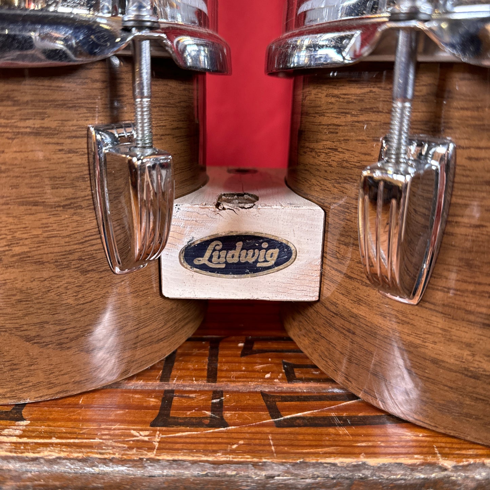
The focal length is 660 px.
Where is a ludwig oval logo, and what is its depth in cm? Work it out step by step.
Position in the image: (237, 255)
Opposite edges: (180, 257), (295, 253)
Span in the image = sqrt((295 - 180)^2 + (257 - 253)^2) = 115 px
Actual span ≈ 4.5 cm
Depth = focal length * actual span / span in the image = 660 * 4.5 / 115 = 25.8 cm
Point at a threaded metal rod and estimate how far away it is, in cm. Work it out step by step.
Position in the image: (402, 97)
Opposite edges: (396, 165), (408, 30)
Span in the image = sqrt((408 - 396)^2 + (165 - 30)^2) = 136 px
Actual span ≈ 4.0 cm
Depth = focal length * actual span / span in the image = 660 * 4.0 / 136 = 19.4 cm
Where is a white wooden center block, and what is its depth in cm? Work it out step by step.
Position in the image: (244, 240)
Opposite edges: (166, 246), (322, 234)
Span in the image = sqrt((322 - 166)^2 + (246 - 234)^2) = 156 px
Actual span ≈ 6.1 cm
Depth = focal length * actual span / span in the image = 660 * 6.1 / 156 = 25.8 cm
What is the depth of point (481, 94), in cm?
20.0
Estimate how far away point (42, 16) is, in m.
0.195
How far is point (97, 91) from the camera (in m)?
0.219
